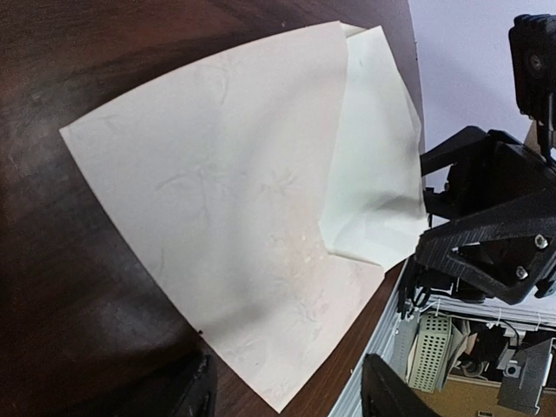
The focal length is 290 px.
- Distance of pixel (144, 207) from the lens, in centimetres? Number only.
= 7.2
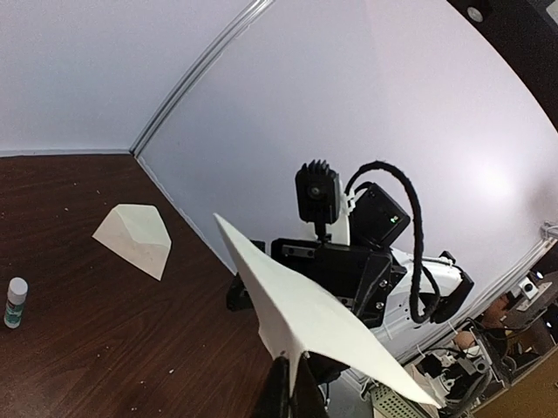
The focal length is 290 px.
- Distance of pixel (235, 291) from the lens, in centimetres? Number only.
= 22.9
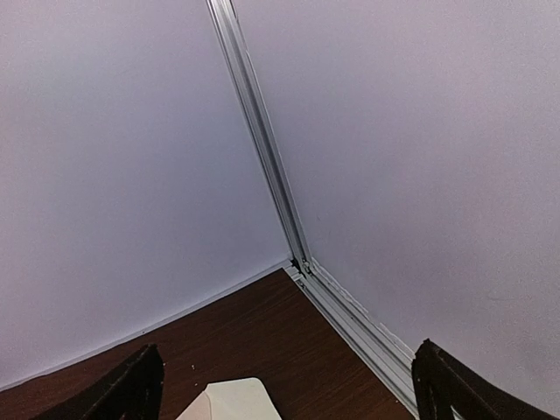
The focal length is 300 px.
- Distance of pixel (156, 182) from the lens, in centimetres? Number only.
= 45.9
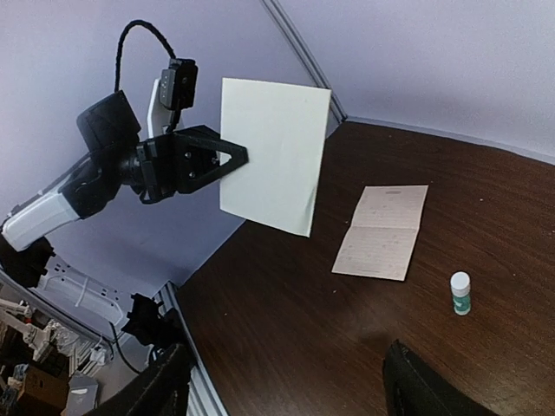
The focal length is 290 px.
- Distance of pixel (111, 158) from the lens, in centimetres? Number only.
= 31.9
